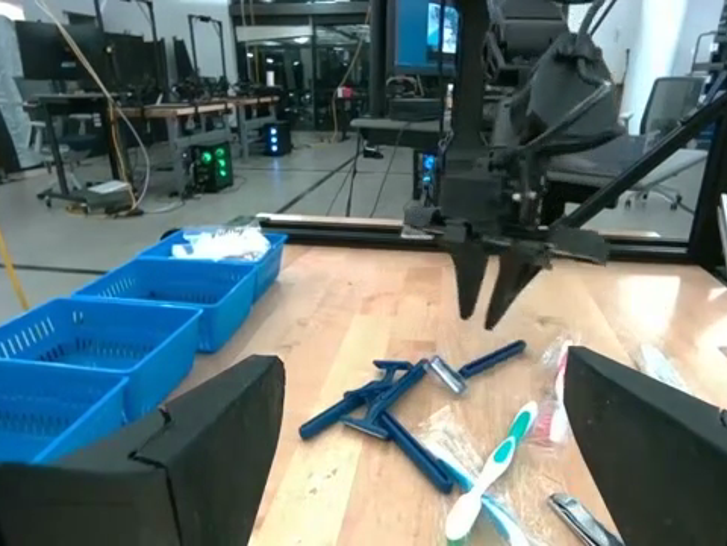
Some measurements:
Looking through the camera, pixel (350, 103) is about 5.1 m away.
Looking through the camera, pixel (576, 484) is about 0.3 m away.
Looking through the camera, pixel (314, 59) is about 4.8 m away.
